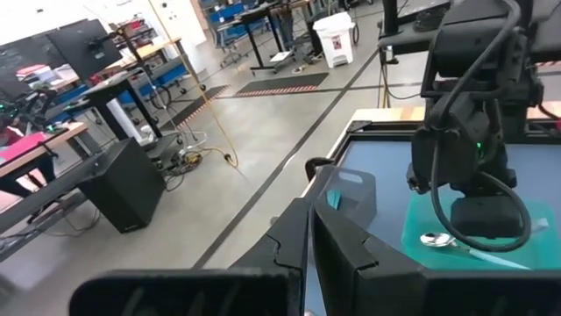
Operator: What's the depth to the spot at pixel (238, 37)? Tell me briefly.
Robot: It's 6.03 meters away.
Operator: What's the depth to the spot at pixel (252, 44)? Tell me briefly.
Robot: It's 4.87 meters away.
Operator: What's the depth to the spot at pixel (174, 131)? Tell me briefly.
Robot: It's 3.73 meters away.
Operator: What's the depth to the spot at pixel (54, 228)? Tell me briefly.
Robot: It's 2.72 meters away.
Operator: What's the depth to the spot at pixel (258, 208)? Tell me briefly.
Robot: It's 2.07 meters away.
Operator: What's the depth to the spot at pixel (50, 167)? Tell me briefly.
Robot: It's 2.51 meters away.
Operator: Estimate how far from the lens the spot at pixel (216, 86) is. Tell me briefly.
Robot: Depth: 5.16 meters.
